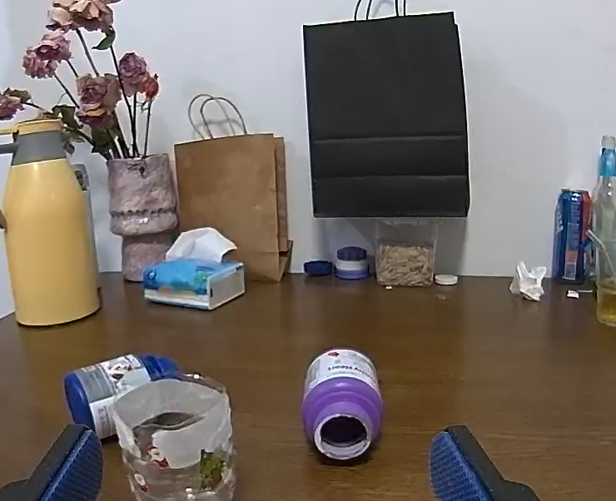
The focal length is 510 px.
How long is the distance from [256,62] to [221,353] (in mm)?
581

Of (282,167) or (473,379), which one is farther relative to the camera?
(282,167)

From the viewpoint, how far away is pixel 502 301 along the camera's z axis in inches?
29.60

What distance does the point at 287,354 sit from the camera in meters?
0.590

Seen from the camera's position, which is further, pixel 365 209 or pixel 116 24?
pixel 116 24

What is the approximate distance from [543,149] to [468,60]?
8.22 inches

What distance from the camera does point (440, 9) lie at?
2.749 ft

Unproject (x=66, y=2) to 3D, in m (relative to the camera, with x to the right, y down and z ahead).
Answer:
(-0.411, -0.445, 0.753)

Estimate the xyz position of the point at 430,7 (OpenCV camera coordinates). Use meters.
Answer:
(0.228, -0.441, 0.841)

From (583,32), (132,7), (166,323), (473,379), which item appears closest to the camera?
(473,379)

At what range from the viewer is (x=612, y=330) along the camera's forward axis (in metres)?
0.610

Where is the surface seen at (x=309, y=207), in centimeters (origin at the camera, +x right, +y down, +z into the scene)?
(0.3, -8.1, 96.7)

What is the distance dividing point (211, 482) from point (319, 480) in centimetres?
10.0

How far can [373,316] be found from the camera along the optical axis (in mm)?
712

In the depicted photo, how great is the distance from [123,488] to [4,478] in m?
0.107

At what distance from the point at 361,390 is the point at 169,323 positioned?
41.3cm

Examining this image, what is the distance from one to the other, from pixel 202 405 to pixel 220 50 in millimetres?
806

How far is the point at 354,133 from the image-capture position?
31.51 inches

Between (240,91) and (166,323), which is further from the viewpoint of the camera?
(240,91)

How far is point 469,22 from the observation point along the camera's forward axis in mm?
832

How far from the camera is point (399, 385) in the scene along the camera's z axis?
49.9 centimetres

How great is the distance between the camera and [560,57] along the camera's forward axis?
0.809 m

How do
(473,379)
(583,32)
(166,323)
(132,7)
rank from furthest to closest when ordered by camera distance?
(132,7)
(583,32)
(166,323)
(473,379)
